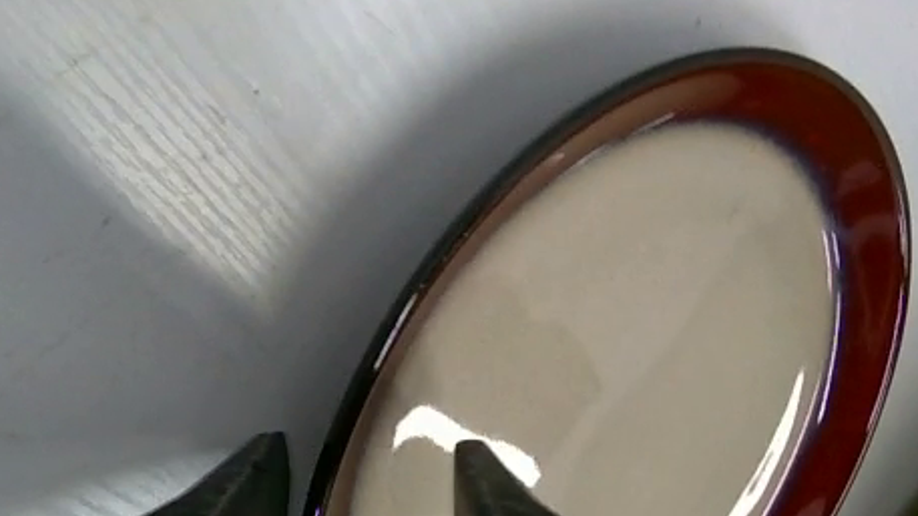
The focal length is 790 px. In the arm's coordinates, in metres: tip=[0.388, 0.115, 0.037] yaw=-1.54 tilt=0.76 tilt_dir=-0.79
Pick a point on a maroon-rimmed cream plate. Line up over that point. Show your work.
Maroon-rimmed cream plate: at (780, 99)
Where the gripper would land: (355, 445)
Offset right in the picture: about 0.105 m
Offset up in the picture: about 0.061 m
Picture right, in the arm's axes = (cos(yaw), sin(yaw)) = (cos(-1.54), sin(-1.54)) = (0.031, -1.000)
Picture up, in the arm's axes = (-sin(yaw), cos(yaw)) = (1.000, 0.031)
Move = offset right * picture right + offset up * picture up = 0.105 * (0.031, -1.000) + 0.061 * (1.000, 0.031) = (0.064, -0.103) m
New position = tip + move = (0.388, 0.115) + (0.064, -0.103) = (0.452, 0.012) m
Length of the move = sqrt(0.064^2 + (-0.103)^2) = 0.121 m
Lined up before moving (within 0.02 m)? 0.121 >= 0.02, so no
